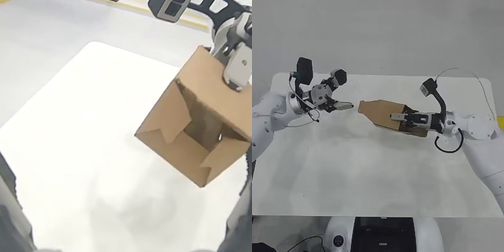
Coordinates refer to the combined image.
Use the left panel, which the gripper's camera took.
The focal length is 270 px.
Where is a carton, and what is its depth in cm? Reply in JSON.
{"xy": [200, 125], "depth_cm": 22.9}
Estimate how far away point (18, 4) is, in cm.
256.3
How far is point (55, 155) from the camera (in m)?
0.416
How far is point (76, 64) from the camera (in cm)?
64.5
